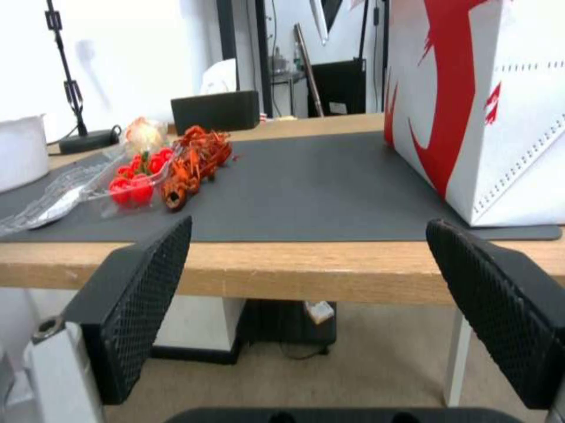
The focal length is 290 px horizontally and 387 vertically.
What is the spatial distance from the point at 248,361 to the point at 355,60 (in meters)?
2.166

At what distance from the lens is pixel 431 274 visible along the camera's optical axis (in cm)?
20.3

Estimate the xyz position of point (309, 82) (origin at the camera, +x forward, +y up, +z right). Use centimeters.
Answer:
(271.7, 93.3, 24.3)

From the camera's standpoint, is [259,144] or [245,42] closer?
[259,144]

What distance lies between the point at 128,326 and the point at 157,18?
95.7cm

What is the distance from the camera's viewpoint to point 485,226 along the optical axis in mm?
240

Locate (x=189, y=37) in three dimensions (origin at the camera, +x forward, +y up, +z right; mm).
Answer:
(879, 407, -293)

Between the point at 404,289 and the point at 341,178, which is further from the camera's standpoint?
the point at 341,178

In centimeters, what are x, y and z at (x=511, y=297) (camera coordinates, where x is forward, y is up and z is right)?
(7.8, -1.7, 6.2)

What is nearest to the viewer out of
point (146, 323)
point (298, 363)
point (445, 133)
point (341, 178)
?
point (146, 323)

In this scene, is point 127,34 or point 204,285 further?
point 127,34

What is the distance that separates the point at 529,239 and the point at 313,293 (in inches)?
6.73

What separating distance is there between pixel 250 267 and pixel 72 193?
36.5 cm

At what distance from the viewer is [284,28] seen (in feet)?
8.897

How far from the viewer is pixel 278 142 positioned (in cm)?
60.5

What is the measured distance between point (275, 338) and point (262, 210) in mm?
981

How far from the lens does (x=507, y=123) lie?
0.215 m

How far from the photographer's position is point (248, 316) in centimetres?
130.8

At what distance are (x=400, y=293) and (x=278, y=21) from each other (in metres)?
2.865

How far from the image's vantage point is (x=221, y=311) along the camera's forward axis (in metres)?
1.152

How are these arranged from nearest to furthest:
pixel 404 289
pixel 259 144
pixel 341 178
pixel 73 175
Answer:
pixel 404 289 → pixel 341 178 → pixel 73 175 → pixel 259 144

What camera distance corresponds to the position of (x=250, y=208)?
33.2 centimetres

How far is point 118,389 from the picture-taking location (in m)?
0.073
